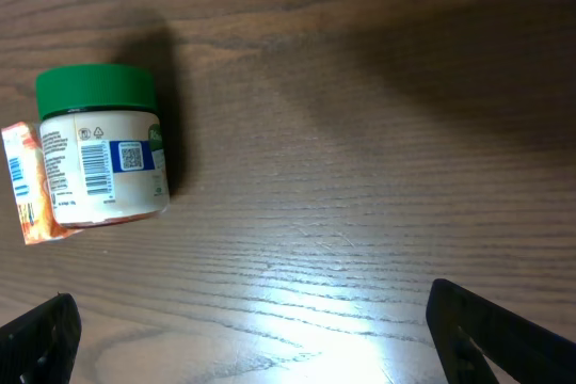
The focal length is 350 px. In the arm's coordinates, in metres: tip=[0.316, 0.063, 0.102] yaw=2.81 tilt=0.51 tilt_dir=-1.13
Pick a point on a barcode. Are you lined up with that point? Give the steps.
Barcode: at (94, 150)
Spot straight below the gripper: (317, 237)
Gap right in the picture ≈ -0.104 m
Gap up in the picture ≈ 0.049 m
Picture right, in the arm's axes = (cos(yaw), sin(yaw)) = (cos(2.81), sin(2.81)) = (-0.946, 0.326)
Picture up, in the arm's axes = (-sin(yaw), cos(yaw)) = (-0.326, -0.946)
Move = gap right × picture right + gap up × picture up = -0.104 × (-0.946, 0.326) + 0.049 × (-0.326, -0.946) = (0.082, -0.080) m
Target = tip + move = (0.316, 0.063) + (0.082, -0.080) = (0.398, -0.017) m
Length of the move = √(0.082² + (-0.080)²) = 0.115 m
Lined up (within 0.02 m)? 0.115 ≥ 0.02, so no
